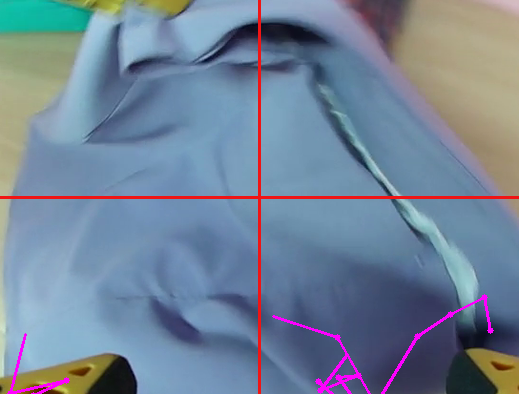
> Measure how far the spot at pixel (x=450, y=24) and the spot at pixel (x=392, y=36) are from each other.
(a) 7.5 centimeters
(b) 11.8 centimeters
(b) 11.8 centimeters
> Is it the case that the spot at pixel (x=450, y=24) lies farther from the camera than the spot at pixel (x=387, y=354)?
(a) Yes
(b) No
(a) Yes
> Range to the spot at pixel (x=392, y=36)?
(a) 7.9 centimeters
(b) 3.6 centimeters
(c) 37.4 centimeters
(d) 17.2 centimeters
(c) 37.4 centimeters
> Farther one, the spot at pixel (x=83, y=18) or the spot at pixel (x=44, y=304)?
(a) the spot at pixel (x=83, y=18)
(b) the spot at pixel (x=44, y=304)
(a) the spot at pixel (x=83, y=18)
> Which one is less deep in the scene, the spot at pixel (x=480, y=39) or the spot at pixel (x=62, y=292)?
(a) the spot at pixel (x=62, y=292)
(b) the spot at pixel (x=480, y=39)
(a) the spot at pixel (x=62, y=292)
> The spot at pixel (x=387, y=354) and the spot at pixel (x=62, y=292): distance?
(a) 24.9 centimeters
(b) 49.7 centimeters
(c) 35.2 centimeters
(a) 24.9 centimeters
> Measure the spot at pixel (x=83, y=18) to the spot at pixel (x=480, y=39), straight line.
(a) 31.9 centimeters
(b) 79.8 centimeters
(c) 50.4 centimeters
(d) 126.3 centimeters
(c) 50.4 centimeters
